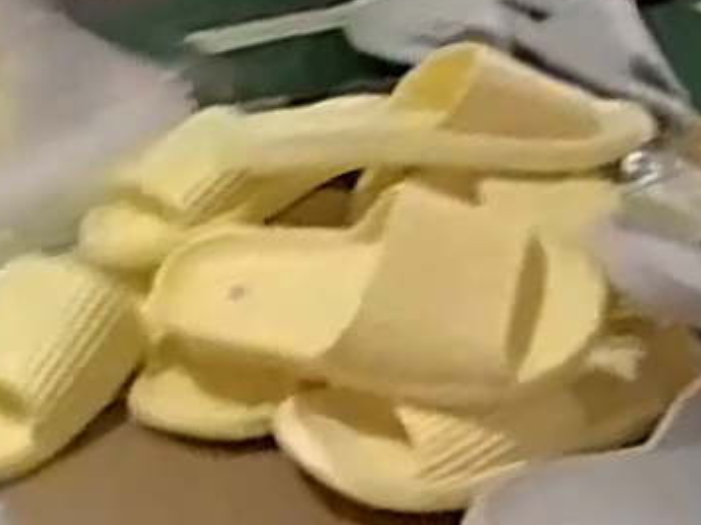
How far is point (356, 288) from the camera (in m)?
0.717
